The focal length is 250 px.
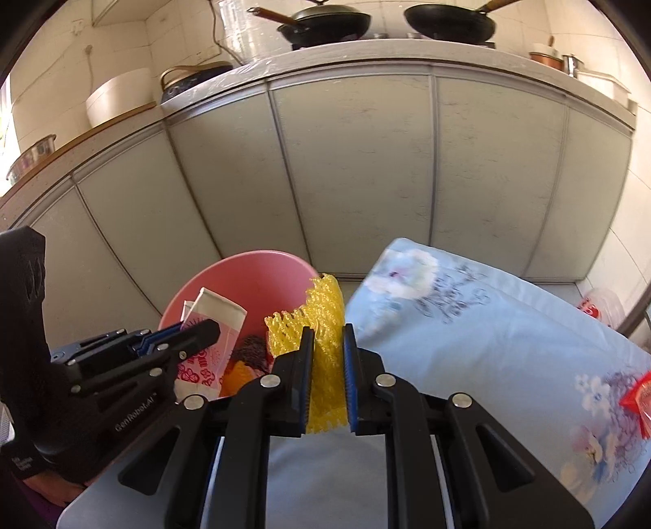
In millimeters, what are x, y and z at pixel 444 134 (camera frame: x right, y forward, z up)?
(283, 488, 320)

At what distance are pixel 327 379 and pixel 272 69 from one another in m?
0.630

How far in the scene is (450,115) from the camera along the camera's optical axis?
0.451 meters

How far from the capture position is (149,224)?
59.5 cm

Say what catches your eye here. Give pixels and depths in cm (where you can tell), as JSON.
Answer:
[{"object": "cloth", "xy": [488, 345], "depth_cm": 19.7}, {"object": "bin", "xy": [244, 268], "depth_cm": 35.8}, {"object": "red wrapper", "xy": [641, 398]}, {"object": "net", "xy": [325, 358]}]

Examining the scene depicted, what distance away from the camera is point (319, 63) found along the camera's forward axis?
0.421m

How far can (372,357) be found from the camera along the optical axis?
95 millimetres

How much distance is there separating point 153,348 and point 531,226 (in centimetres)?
88.5

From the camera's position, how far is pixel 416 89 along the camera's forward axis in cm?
43.1

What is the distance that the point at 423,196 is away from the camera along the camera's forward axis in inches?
24.33

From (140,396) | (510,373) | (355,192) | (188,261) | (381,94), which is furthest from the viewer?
(188,261)

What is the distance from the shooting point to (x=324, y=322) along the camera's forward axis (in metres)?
0.127

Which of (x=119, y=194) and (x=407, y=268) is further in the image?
(x=119, y=194)

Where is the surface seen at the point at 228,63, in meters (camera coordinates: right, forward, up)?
(-0.365, 0.649, 0.768)

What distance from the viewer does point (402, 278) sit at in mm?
270

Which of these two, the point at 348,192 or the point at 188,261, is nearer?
the point at 348,192

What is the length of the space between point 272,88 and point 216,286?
0.490m

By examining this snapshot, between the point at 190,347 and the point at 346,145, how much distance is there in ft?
1.897
